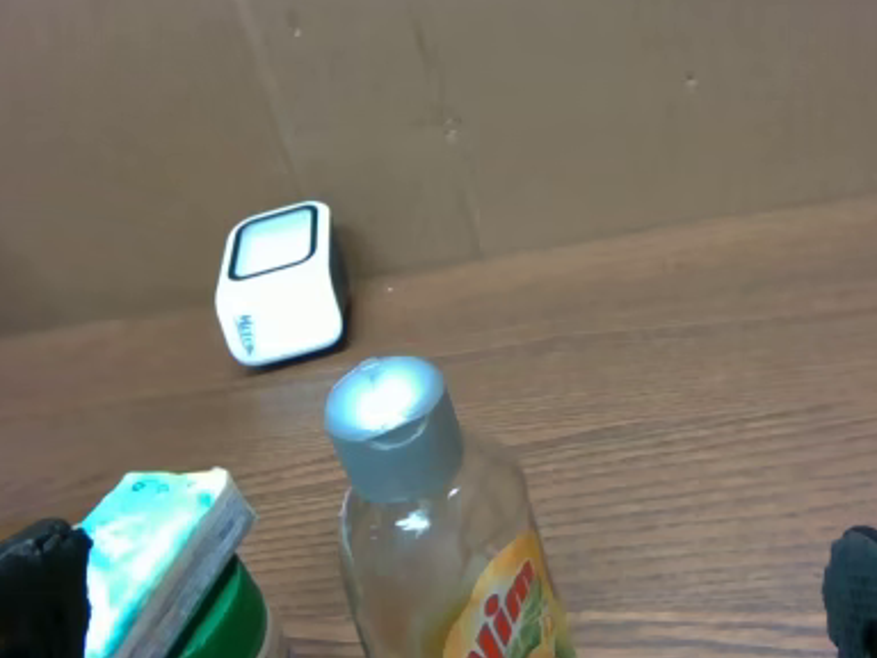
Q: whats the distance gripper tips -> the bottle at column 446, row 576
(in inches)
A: 3.9 in
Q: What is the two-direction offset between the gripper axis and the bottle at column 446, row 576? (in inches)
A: left: 0.3 in; down: 2.8 in
